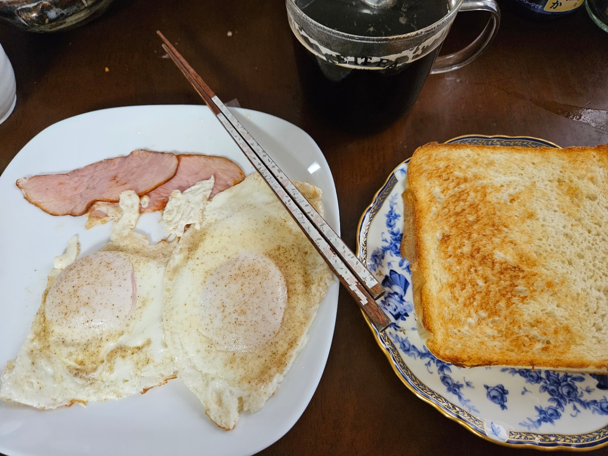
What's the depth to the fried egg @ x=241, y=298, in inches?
9.7 in.
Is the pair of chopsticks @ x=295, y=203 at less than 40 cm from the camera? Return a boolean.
True
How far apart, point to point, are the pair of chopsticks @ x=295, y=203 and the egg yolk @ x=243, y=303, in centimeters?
6.1 cm.
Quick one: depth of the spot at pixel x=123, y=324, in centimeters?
25.7 cm.
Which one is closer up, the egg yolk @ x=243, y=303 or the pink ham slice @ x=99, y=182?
The egg yolk.
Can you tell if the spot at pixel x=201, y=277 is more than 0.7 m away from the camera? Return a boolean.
False
